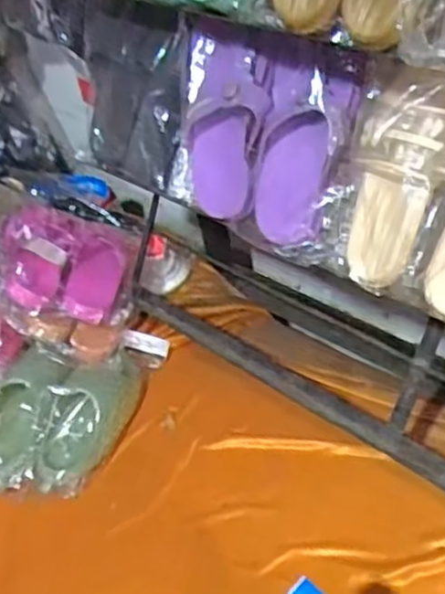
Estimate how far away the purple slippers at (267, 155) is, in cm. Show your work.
Endpoints: (293, 36), (255, 245)
Physical size ≈ 23.2 cm
Size in pixels = √((293 - 255)² + (245 - 36)²) = 212 px
Focal length ≈ 700 px
Depth = focal length · physical size / size in pixels = 700 · 23.2 / 212 = 76.6 cm
